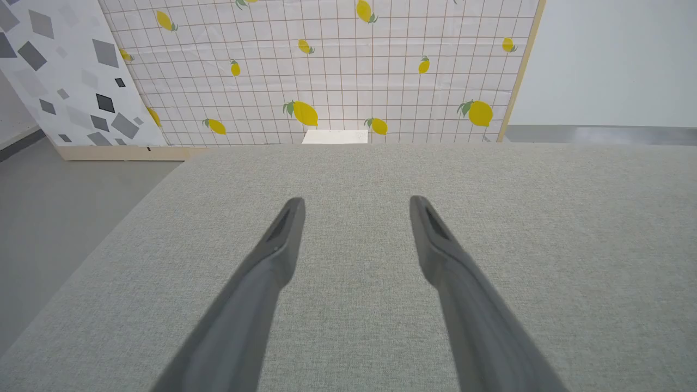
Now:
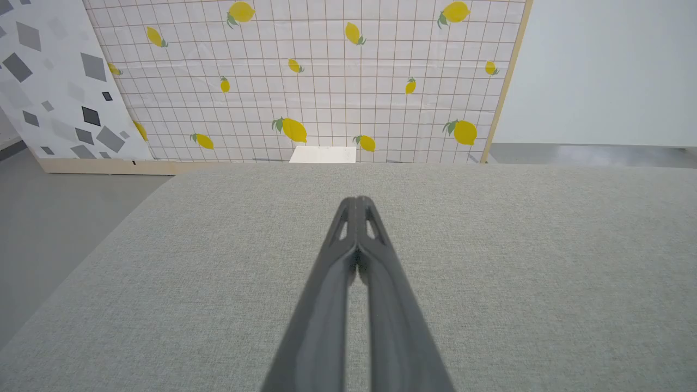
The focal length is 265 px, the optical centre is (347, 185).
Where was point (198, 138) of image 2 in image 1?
[210, 123]
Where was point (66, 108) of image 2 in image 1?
[81, 96]
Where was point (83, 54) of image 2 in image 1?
[94, 41]
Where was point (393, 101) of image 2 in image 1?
[406, 82]
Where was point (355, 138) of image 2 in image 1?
[366, 121]
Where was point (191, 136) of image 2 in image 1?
[204, 121]
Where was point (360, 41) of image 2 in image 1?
[372, 19]
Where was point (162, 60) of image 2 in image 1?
[172, 44]
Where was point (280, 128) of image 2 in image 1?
[291, 112]
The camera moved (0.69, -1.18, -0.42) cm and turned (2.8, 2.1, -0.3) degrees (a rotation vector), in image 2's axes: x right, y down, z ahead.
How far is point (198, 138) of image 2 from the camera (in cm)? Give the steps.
Match in image 1: (210, 123)
Lens distortion: small
Corrected for the turn = (210, 123) rotated by (-2.8, -2.1, 0.3) degrees = (199, 135)
Shift in y = 135 − 138 = -3 px, too small to triangulate
Estimated depth ≈ 97.1 cm
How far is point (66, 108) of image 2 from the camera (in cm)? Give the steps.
Match in image 1: (81, 96)
Lens distortion: too large to triangulate
Estimated depth ≈ 92.2 cm
